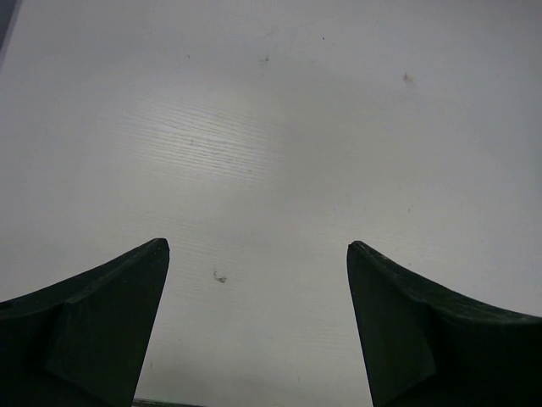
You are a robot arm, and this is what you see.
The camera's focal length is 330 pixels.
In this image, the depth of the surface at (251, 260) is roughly 384mm.
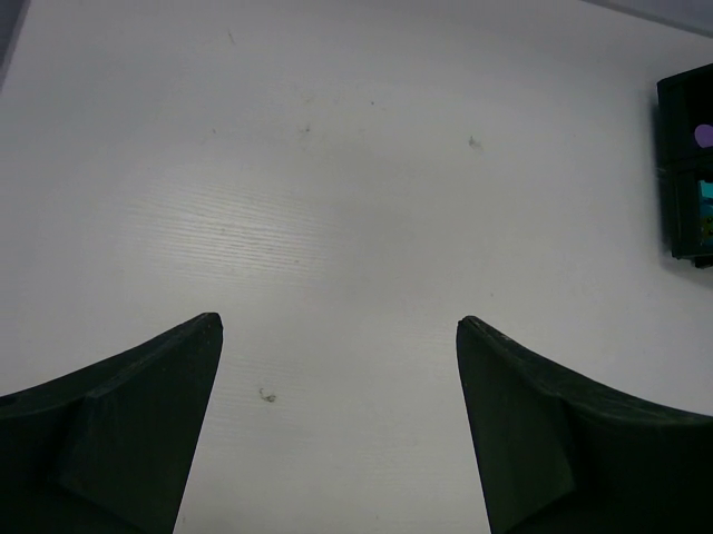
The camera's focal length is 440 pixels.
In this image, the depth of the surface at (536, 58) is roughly 552mm.
